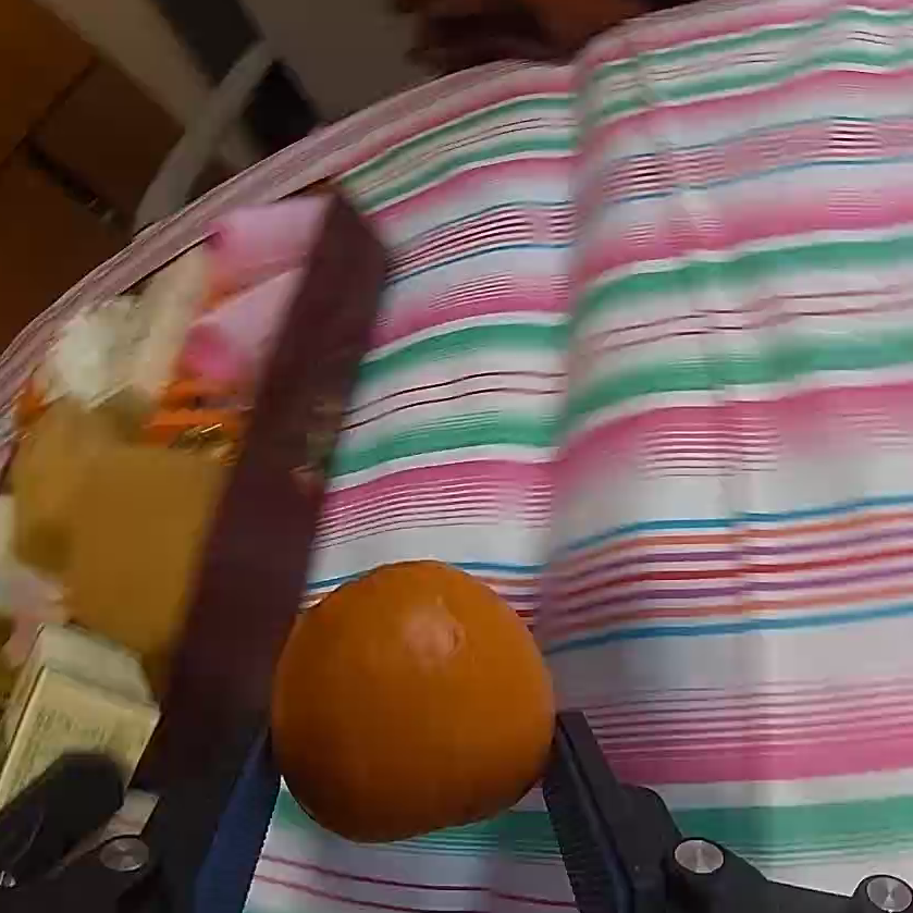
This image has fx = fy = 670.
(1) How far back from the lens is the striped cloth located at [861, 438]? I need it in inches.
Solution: roughly 6.4 inches
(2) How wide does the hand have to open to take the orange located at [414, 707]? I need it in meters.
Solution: roughly 0.046 meters
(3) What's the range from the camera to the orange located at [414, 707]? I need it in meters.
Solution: roughly 0.099 meters
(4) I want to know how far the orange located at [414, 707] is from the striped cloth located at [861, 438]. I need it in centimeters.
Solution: roughly 15.7 centimeters
